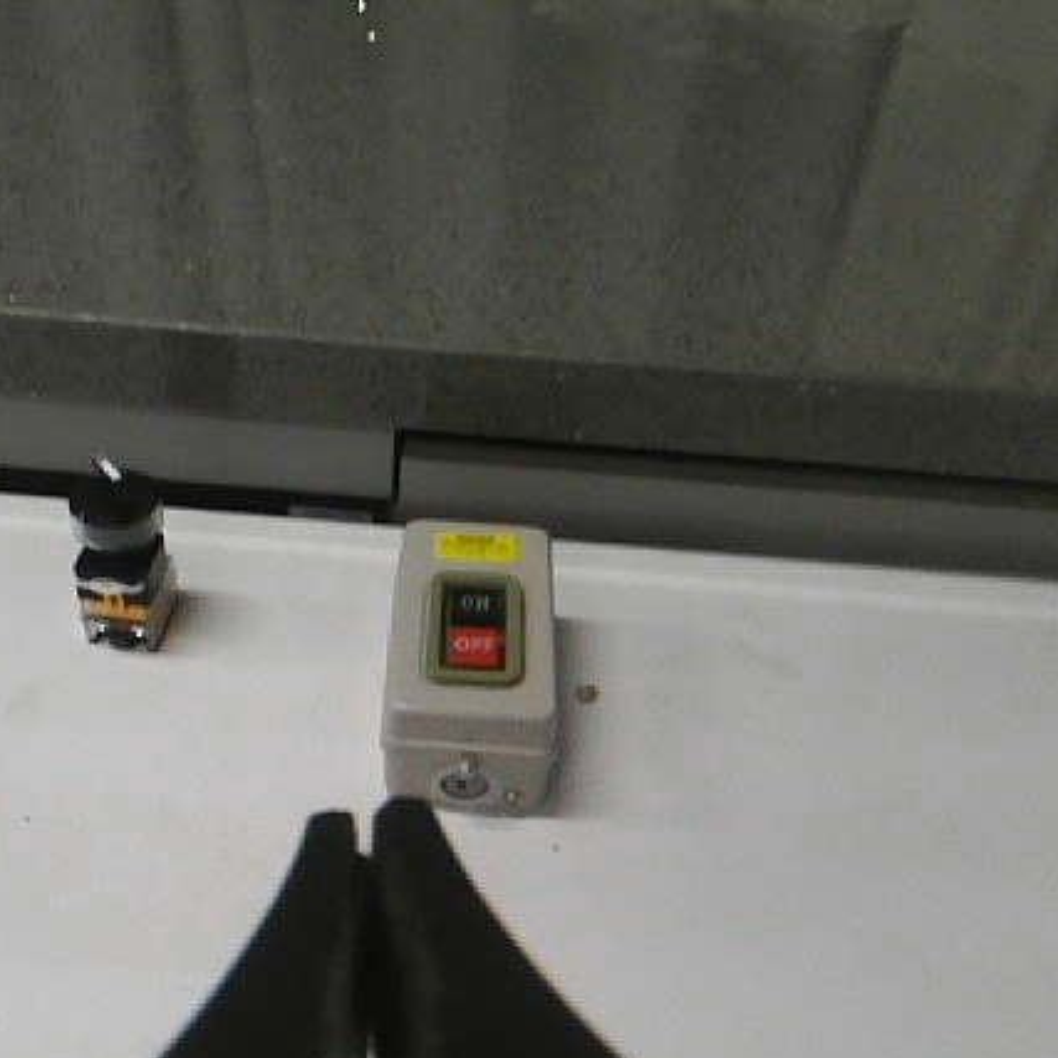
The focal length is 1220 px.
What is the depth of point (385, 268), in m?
0.526
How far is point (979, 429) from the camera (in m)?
0.469
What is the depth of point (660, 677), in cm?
47.6
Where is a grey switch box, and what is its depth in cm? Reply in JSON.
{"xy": [469, 732], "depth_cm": 39.8}
